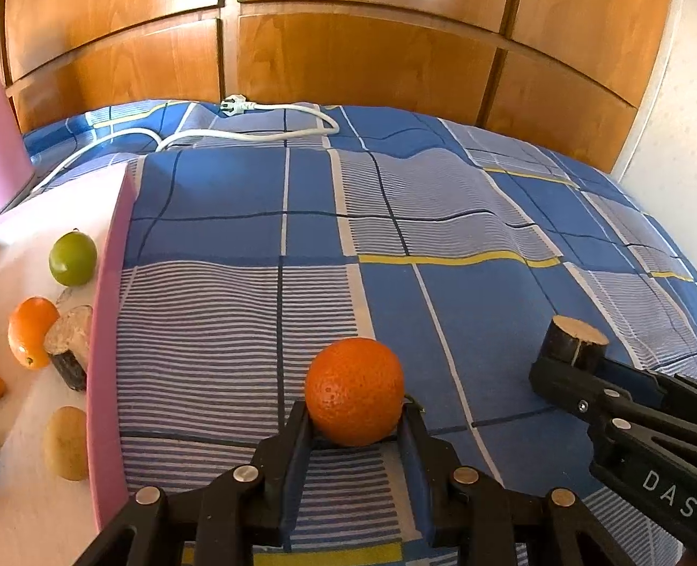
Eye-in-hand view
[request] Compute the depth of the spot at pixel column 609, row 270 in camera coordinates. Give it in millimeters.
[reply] 233 millimeters
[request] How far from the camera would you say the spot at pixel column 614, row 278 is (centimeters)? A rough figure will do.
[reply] 23 centimeters
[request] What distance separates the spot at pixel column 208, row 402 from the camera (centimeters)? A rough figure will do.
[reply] 12 centimeters
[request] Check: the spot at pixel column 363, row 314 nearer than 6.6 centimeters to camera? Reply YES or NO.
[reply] NO
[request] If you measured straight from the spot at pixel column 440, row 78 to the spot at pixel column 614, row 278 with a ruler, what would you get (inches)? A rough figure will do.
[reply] 14 inches
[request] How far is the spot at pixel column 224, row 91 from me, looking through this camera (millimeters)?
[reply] 377 millimeters
